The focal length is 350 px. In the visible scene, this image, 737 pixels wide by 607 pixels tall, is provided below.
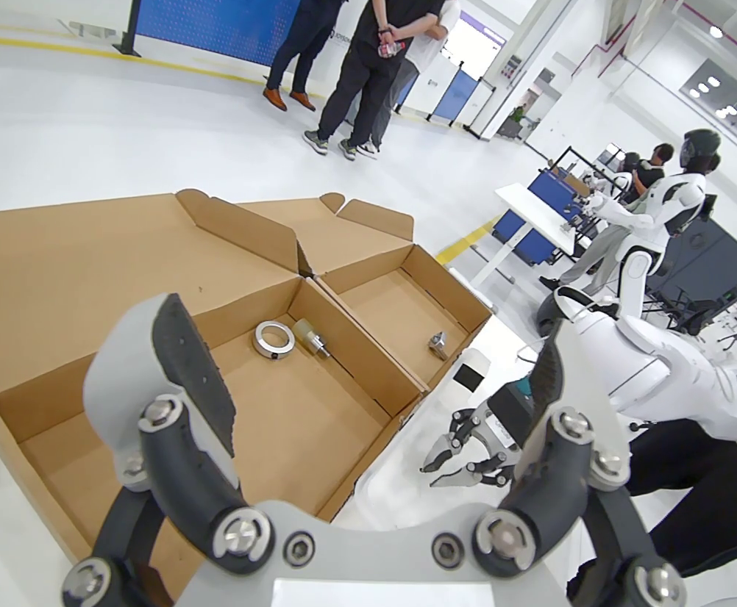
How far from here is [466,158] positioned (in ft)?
16.92

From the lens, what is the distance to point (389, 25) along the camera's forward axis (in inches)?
86.99

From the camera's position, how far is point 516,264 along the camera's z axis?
10.965 feet

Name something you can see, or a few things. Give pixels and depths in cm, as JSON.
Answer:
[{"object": "small fitting", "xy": [439, 343], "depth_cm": 58.7}]

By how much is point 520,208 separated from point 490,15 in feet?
16.00

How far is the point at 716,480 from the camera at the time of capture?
77.5cm

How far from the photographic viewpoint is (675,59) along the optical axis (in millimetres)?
4953

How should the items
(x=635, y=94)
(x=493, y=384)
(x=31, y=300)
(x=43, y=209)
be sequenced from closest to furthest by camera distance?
(x=31, y=300) < (x=43, y=209) < (x=493, y=384) < (x=635, y=94)

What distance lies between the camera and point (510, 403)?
12.01 inches

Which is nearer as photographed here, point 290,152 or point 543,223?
point 543,223

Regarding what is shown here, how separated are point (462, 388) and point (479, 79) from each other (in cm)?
615.3

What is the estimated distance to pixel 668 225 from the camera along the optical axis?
1986 mm

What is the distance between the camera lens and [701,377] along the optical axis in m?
0.36

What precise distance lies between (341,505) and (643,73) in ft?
24.85

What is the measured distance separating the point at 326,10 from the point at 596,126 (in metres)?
5.21

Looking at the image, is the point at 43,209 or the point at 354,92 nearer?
the point at 43,209

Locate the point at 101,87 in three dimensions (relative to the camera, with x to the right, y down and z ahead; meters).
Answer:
(-1.464, -1.185, 1.837)

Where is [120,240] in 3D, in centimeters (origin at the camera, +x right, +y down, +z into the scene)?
(-29.6, -7.5, 41.2)
